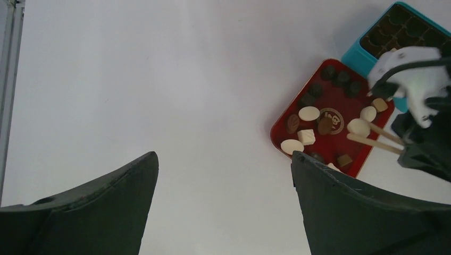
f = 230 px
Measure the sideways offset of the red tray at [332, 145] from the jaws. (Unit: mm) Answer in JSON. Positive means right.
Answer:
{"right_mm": 200}
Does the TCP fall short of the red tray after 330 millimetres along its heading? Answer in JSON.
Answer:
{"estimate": false}
